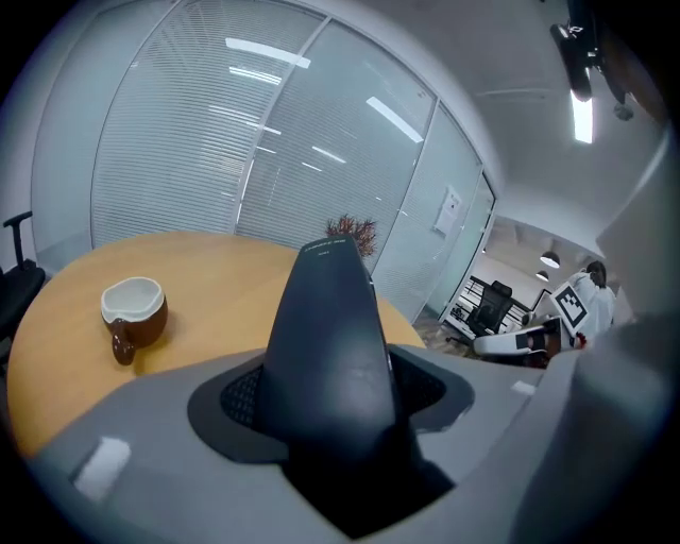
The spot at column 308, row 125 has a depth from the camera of 28.1 in.
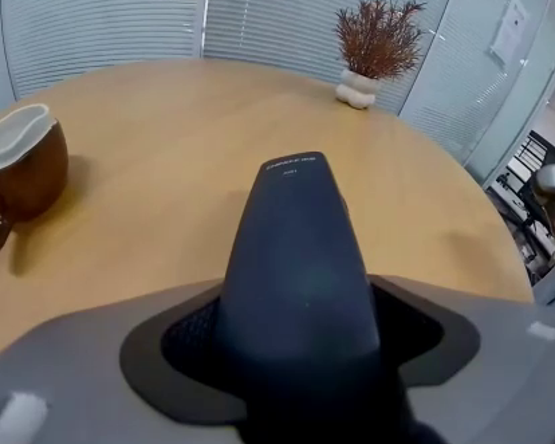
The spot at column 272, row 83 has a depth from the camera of 16.7 in.
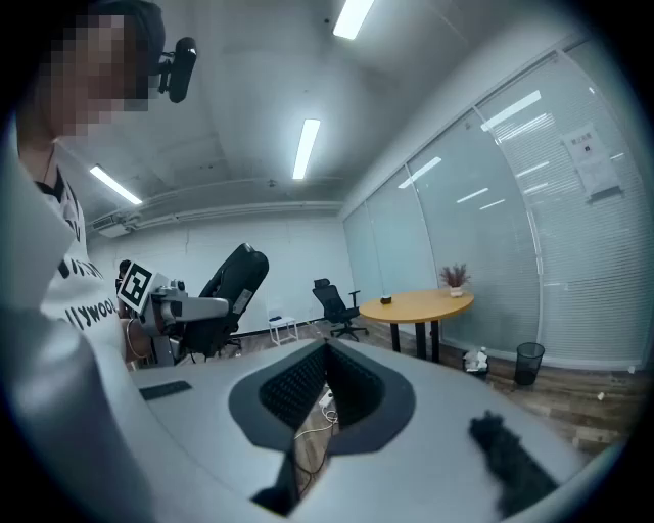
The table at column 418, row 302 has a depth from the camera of 44.6 in.
